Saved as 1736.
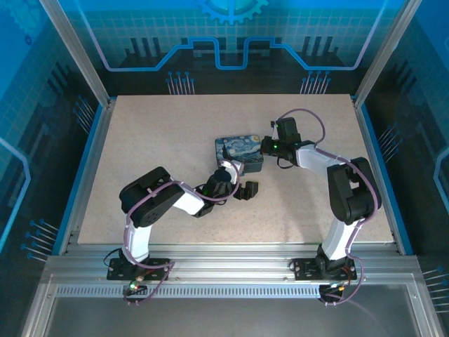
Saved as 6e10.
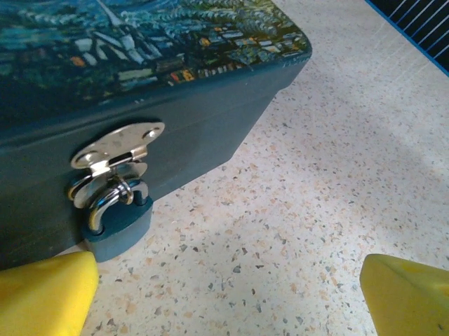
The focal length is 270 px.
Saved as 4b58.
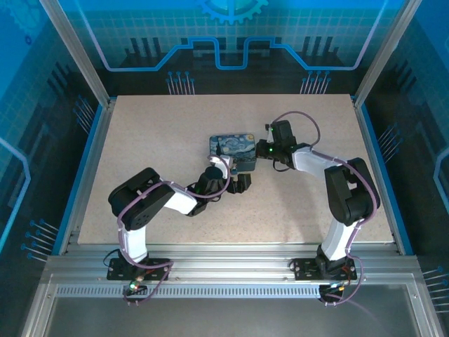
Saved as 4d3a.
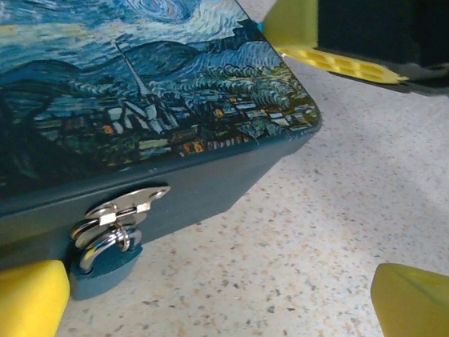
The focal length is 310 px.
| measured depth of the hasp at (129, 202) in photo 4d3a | 8.0 cm. |
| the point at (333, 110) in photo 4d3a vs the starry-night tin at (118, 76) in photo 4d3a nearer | The starry-night tin at (118, 76) in photo 4d3a. |
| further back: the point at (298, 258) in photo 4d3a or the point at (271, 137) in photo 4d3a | The point at (298, 258) in photo 4d3a. |
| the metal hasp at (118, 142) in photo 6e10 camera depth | 6.3 cm. |
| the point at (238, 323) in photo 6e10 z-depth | 11.2 cm. |
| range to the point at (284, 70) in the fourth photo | 12.8 cm. |
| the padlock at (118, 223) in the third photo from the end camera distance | 9.0 cm. |
